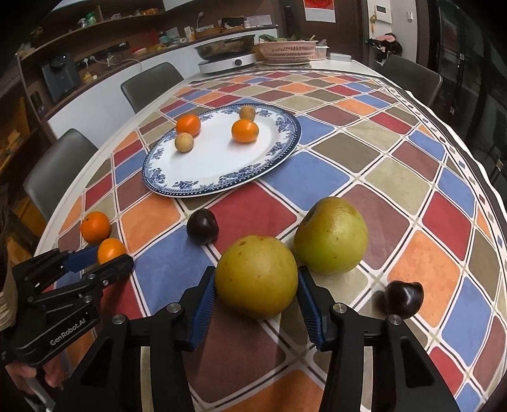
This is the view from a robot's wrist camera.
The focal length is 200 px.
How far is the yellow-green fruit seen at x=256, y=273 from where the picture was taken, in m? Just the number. 0.093
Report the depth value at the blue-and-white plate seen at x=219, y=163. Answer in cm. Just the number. 21.5
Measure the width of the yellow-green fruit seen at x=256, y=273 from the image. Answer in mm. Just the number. 45
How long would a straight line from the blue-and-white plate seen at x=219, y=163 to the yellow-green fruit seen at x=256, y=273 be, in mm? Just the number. 157
